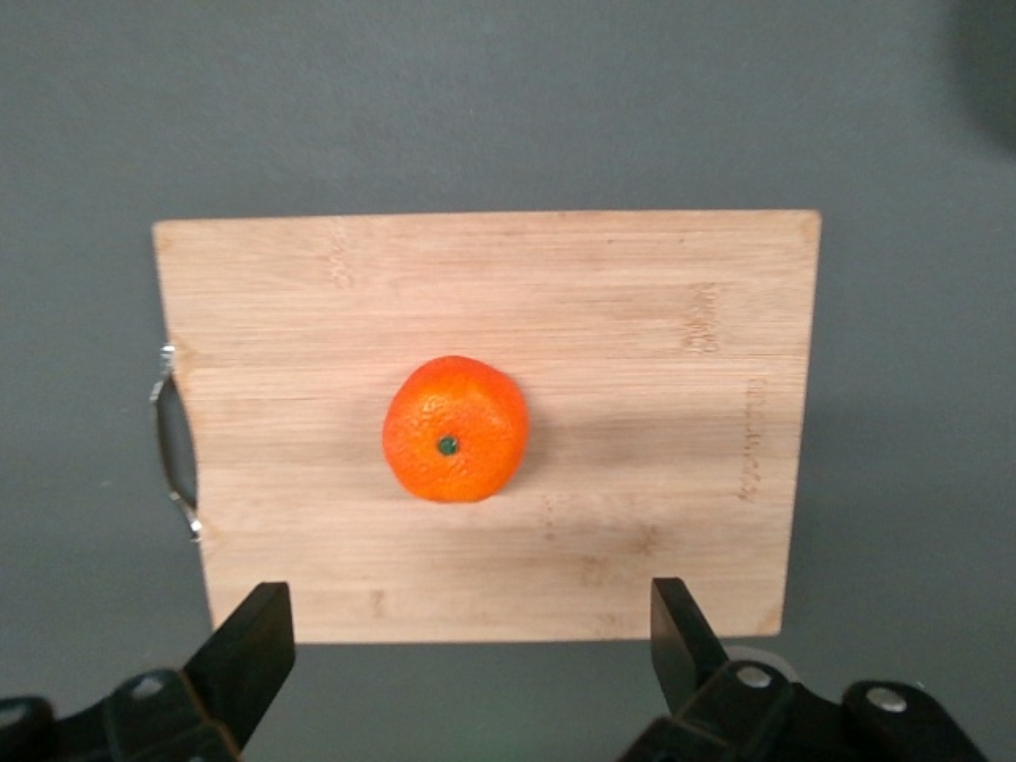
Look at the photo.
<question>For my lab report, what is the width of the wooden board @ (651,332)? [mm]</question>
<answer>around 326 mm</answer>
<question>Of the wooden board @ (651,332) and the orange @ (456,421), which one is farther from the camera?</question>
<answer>the wooden board</answer>
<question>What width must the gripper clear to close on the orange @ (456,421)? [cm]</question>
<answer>around 6.6 cm</answer>
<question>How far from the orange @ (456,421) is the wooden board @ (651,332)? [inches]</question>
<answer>around 4.5 in</answer>
